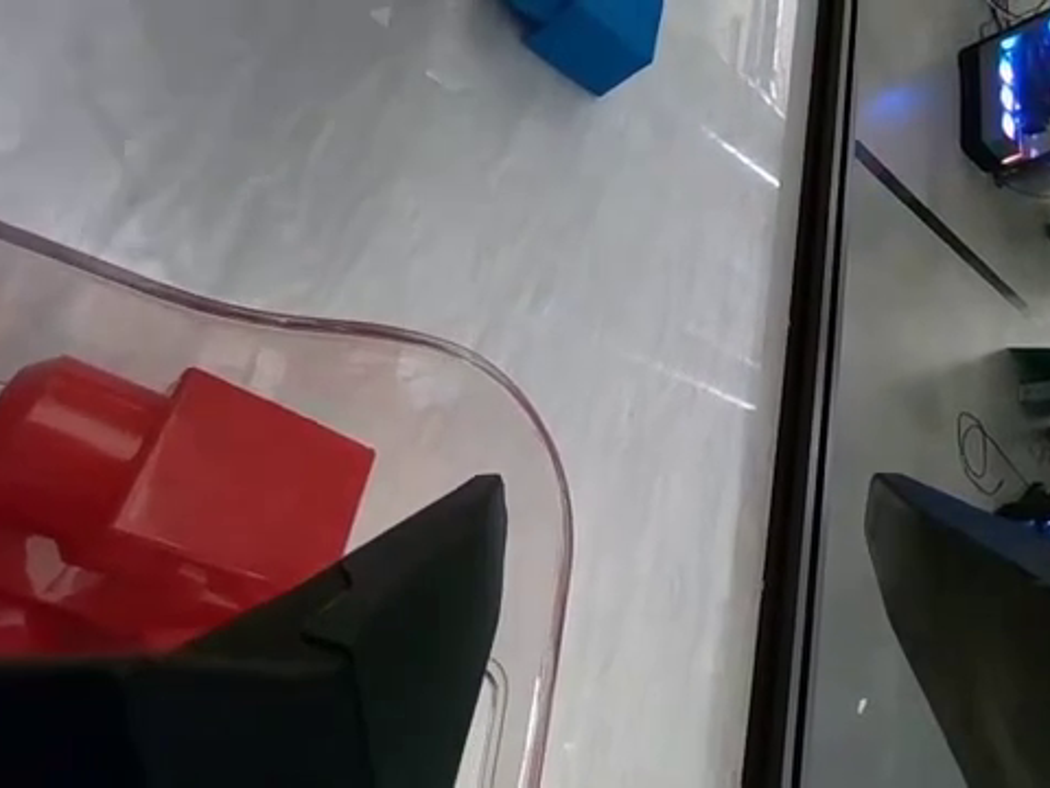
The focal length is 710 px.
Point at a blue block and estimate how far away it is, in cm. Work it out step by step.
Position in the image: (598, 40)
Edge pixels: (532, 48), (655, 48)
Size in pixels = 655 - 532 = 123 px
Actual size ≈ 4.8 cm
Distance = focal length * actual size / size in pixels = 710 * 4.8 / 123 = 27.7 cm
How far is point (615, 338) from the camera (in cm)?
28.0
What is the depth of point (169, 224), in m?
0.182
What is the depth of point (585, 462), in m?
0.262
